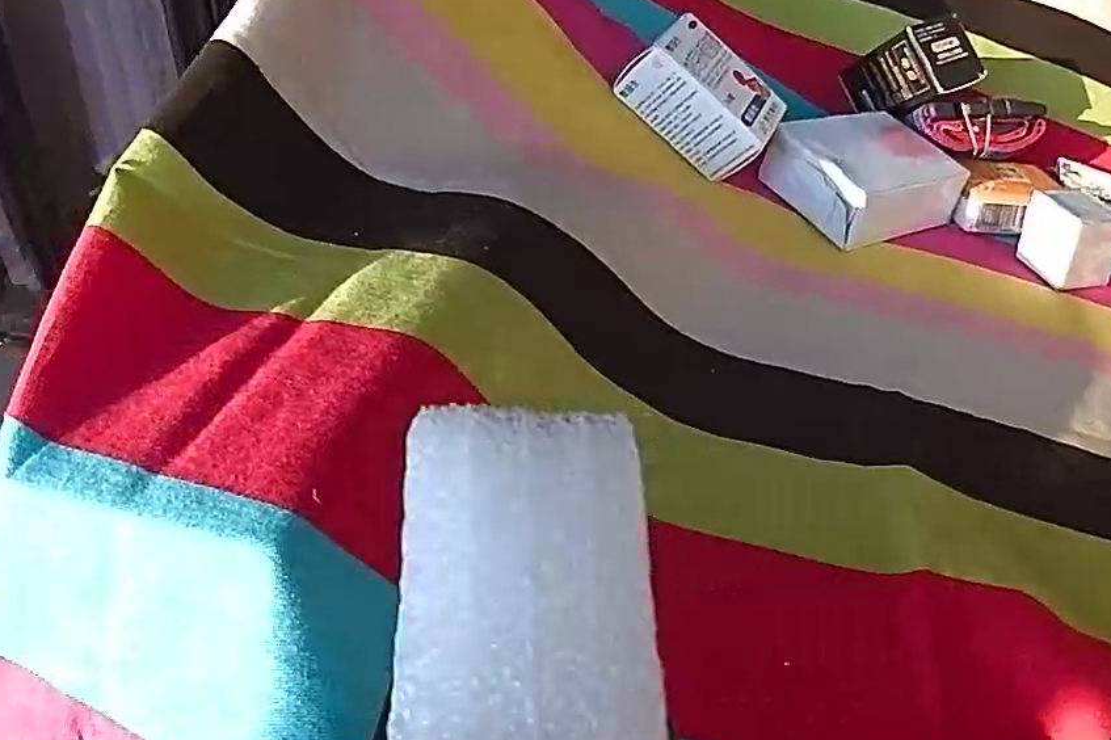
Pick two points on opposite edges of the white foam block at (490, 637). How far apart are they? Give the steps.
Real size ≈ 2.8 cm
Edges: (395, 637), (653, 637)
Size in pixels = 653 - 395 = 258 px
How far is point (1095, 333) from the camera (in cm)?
29.6
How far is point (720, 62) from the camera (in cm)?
32.8
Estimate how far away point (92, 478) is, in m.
0.181
